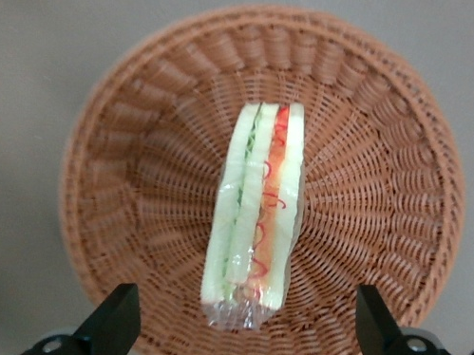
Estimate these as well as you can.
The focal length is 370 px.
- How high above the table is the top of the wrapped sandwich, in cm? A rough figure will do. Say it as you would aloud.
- fourteen centimetres
